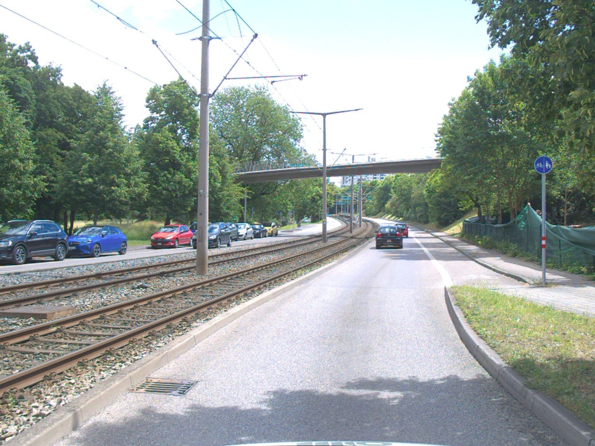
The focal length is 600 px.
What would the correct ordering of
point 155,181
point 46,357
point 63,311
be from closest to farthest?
point 46,357, point 63,311, point 155,181

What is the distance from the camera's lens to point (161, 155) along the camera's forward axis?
155 ft

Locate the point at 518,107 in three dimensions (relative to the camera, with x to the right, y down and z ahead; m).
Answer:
(2.20, -1.09, 5.91)

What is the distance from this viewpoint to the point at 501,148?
3160cm

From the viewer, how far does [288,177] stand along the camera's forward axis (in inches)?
2673

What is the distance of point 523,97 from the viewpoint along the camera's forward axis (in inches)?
230

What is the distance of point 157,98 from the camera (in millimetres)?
46358

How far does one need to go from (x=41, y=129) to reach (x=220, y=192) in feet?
64.0

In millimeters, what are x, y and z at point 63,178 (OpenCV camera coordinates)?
(-14531, -2609, 37695)

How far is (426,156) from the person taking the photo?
66.1 metres

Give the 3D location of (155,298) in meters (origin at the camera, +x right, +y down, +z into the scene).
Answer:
(-3.03, 1.53, 12.91)

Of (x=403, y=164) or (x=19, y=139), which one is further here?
(x=403, y=164)

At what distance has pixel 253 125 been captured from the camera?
240ft

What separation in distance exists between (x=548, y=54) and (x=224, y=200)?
5335 cm

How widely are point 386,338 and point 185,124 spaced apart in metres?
44.4

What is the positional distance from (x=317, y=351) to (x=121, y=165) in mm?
32186

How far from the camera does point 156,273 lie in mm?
17892

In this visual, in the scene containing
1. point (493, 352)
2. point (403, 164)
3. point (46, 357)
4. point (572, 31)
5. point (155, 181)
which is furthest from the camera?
point (403, 164)

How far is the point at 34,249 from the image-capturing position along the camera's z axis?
78.3 feet

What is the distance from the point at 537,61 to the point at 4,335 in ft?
26.1

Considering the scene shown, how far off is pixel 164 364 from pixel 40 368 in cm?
136

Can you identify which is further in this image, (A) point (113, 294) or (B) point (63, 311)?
(A) point (113, 294)

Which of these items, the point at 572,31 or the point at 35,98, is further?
the point at 35,98
